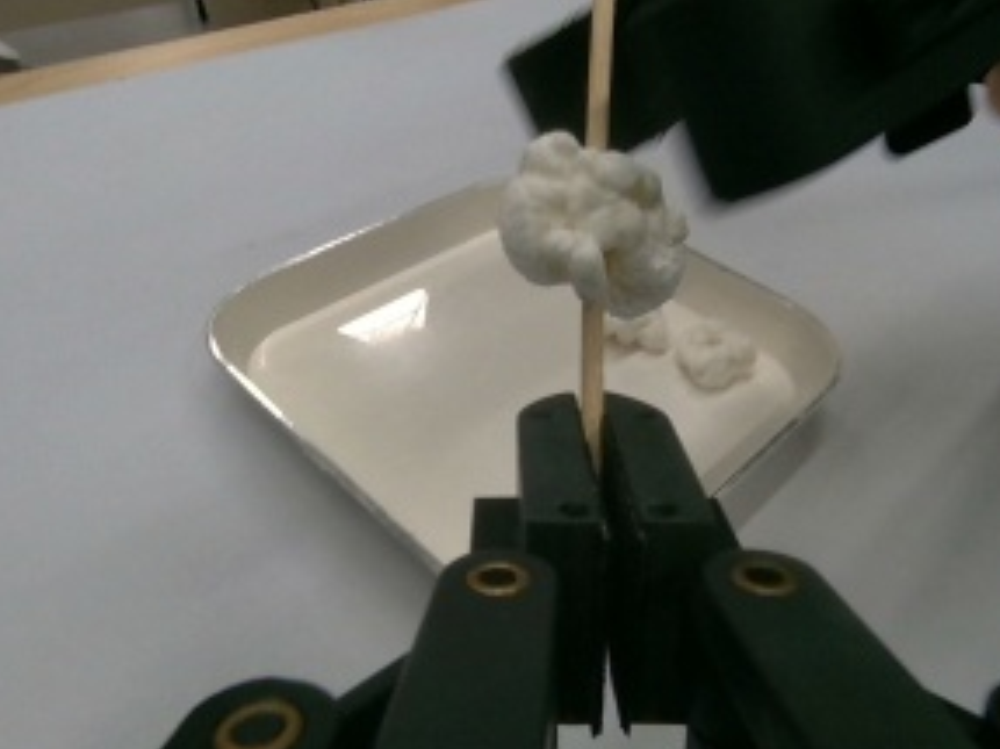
[request] Not the length, the width: how wide is the lumpy white marshmallow @ (594, 231) (inches)?
[reply] Roughly 0.7 inches
[request] How far into the scene is the thin wooden stick @ (594, 395), counting from the camera (inches)?
[reply] Roughly 4.2 inches
